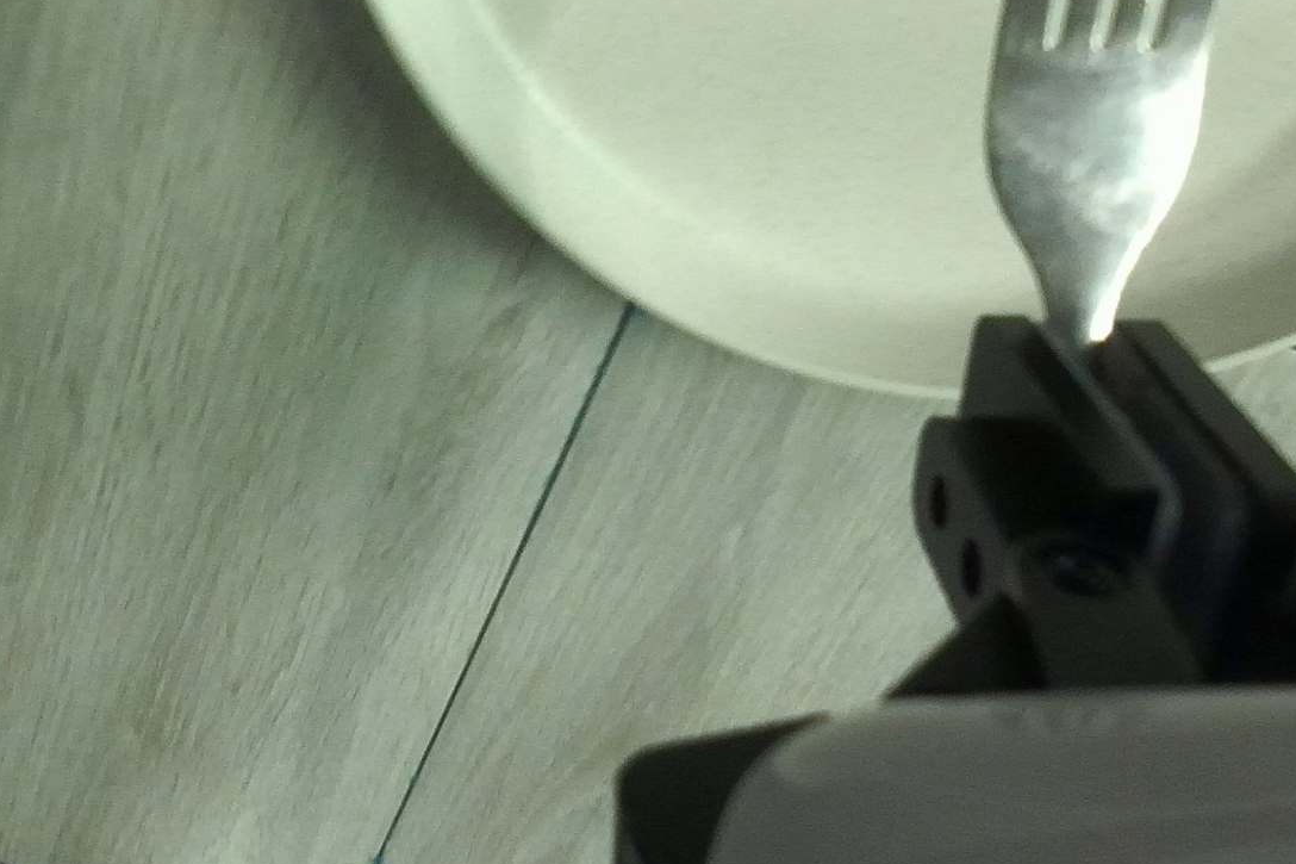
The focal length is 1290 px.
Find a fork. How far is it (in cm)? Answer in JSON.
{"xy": [1101, 44], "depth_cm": 14.3}
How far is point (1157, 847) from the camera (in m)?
0.073
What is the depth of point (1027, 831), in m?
0.074
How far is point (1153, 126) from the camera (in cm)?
14.6
